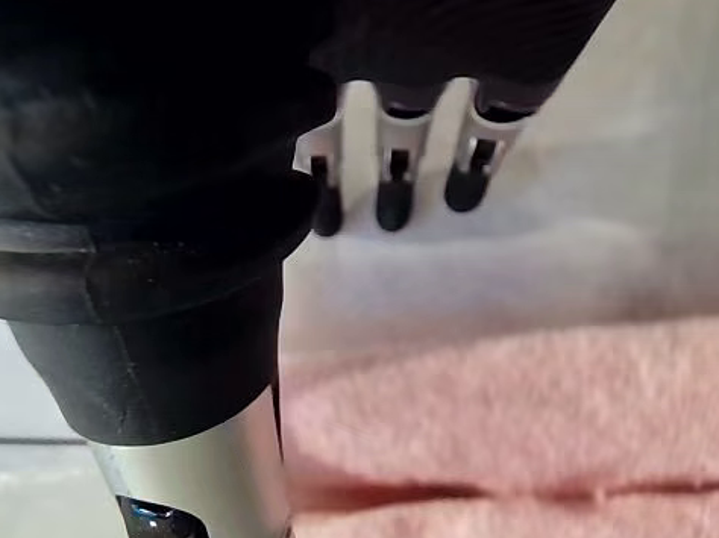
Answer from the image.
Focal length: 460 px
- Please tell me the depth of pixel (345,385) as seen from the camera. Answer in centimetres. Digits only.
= 20.9
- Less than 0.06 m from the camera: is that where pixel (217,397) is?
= Nope.
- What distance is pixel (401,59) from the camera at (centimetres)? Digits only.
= 8.2
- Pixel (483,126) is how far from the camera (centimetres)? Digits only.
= 12.9
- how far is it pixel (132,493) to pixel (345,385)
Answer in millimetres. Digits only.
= 133
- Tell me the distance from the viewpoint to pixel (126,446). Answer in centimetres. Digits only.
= 7.4
